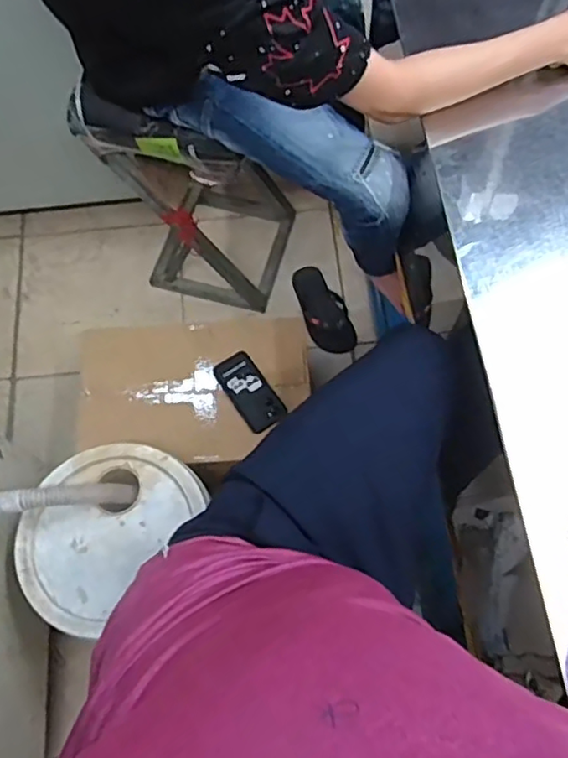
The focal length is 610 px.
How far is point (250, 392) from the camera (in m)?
1.19
